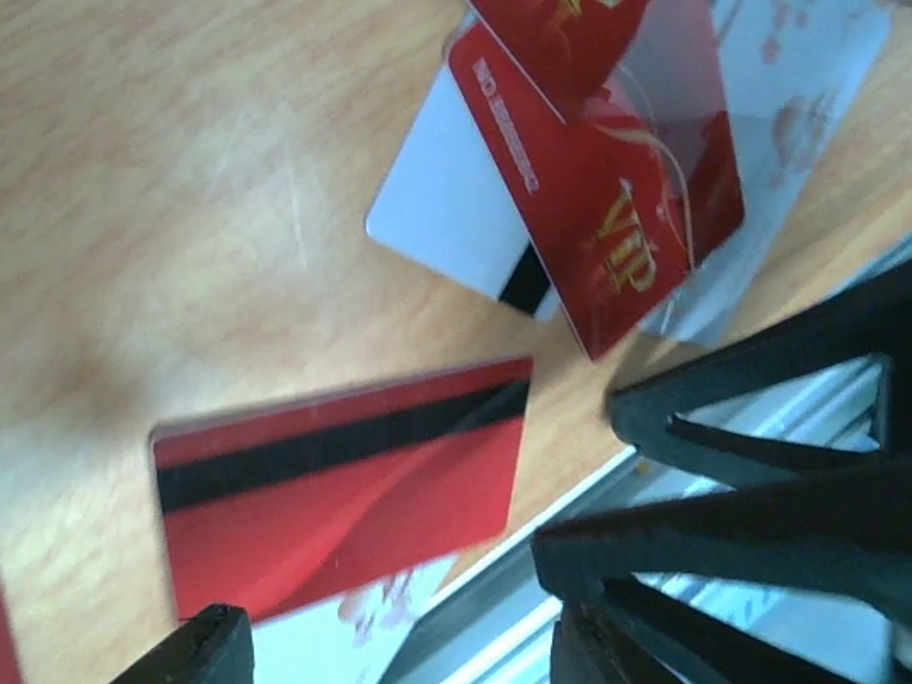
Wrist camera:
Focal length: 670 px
The red vip card @ x=294, y=504 is to the right of the end effector, true? no
What depth would a depth sensor at the camera report for the red vip card @ x=294, y=504? 13.8 cm
